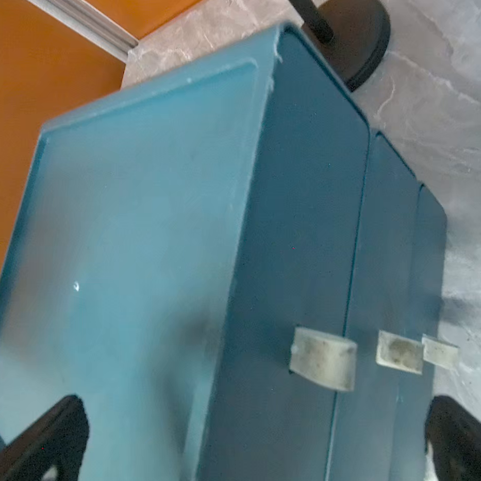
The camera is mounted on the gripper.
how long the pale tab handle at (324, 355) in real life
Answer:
2.0cm.
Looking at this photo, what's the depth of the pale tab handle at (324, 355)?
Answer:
10.3cm.
